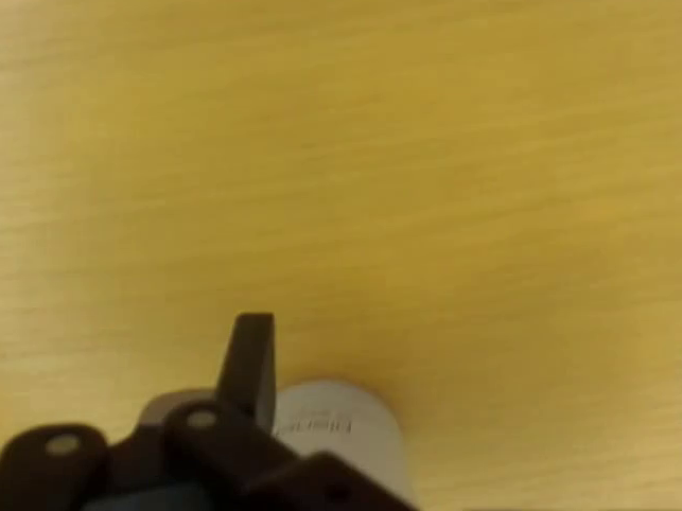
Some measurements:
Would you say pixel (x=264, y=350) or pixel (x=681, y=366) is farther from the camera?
pixel (x=681, y=366)
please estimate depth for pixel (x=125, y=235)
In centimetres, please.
28.2 centimetres
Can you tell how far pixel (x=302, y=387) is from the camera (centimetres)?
29.1 centimetres
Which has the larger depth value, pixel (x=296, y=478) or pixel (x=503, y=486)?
pixel (x=503, y=486)
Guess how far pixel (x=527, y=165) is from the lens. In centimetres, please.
26.6 centimetres
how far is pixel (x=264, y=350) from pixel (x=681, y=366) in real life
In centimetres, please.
20.3 centimetres
